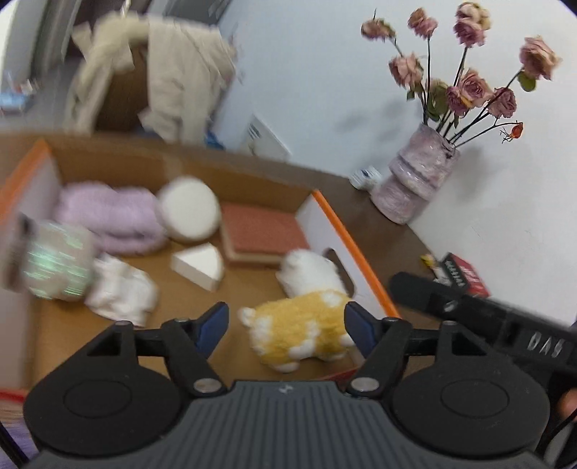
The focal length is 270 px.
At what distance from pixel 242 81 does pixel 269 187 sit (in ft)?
4.824

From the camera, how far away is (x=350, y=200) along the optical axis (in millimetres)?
578

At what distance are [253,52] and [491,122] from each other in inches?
56.35

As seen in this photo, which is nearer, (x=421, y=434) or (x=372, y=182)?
(x=421, y=434)

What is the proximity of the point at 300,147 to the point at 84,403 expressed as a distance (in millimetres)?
1073

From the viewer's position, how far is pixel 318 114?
0.949 m

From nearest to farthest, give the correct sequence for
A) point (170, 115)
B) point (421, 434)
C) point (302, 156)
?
point (421, 434), point (170, 115), point (302, 156)

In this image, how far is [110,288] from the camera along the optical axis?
6.26 inches

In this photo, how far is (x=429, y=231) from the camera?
630mm

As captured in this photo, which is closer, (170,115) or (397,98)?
(397,98)

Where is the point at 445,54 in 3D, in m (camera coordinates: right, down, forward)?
(0.445, -0.524, 0.525)

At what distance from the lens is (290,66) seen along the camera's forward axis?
3.547 feet

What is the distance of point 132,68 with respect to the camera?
61.1 cm

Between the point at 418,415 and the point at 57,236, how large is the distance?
0.677 ft

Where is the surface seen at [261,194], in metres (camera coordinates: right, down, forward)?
(-0.031, -0.055, 0.318)

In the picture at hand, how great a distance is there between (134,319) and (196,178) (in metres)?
0.161

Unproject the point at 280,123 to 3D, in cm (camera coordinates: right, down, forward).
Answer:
(-3.4, -52.6, 113.7)

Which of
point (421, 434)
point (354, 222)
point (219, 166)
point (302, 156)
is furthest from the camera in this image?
point (302, 156)

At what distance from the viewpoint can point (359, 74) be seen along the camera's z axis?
0.784 m

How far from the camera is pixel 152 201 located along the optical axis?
0.227m

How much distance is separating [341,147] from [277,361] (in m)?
0.809

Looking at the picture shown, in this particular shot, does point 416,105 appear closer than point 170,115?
Yes

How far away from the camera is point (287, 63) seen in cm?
109.9
